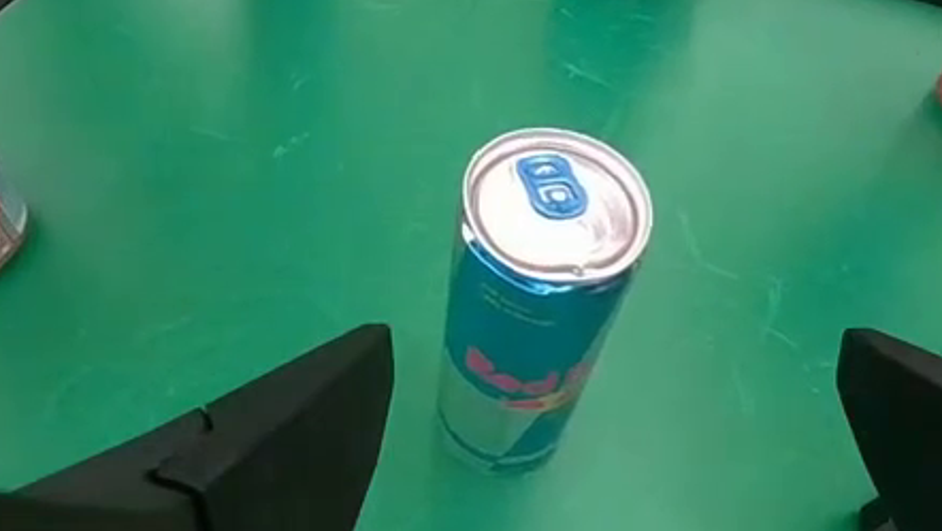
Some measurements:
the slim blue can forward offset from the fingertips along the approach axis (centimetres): 6.0
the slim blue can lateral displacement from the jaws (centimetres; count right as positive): -1.4
